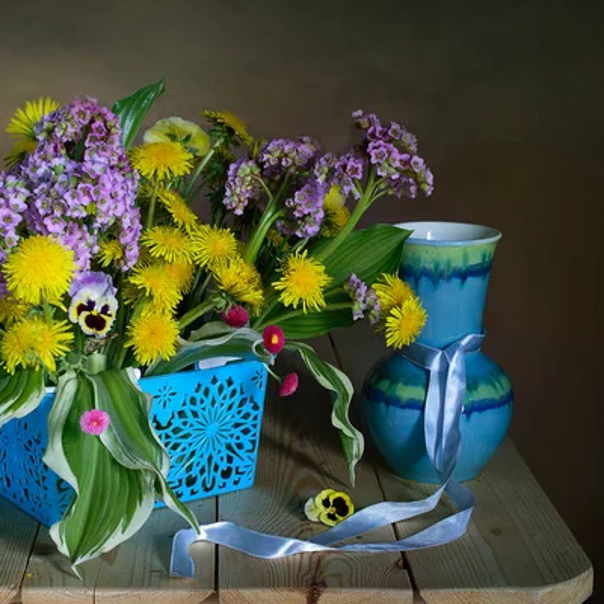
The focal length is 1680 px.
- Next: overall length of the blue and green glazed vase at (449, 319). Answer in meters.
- 0.198 m
